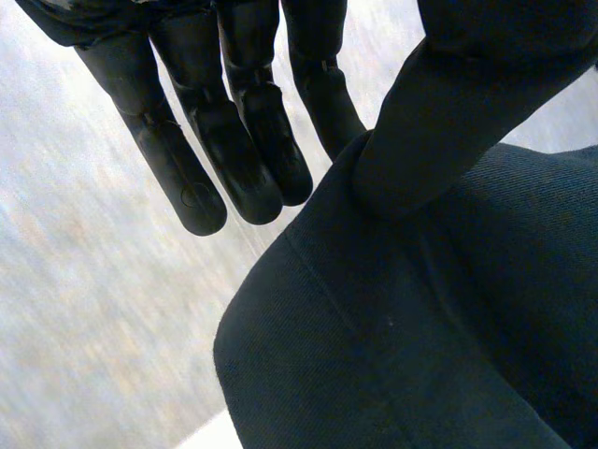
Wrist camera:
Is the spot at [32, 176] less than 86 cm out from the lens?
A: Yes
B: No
A

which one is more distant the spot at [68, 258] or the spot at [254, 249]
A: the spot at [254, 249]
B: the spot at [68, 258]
A

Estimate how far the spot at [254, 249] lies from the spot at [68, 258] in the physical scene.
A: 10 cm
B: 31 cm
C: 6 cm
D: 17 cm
B

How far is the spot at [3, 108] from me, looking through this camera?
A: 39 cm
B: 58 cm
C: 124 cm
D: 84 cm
B

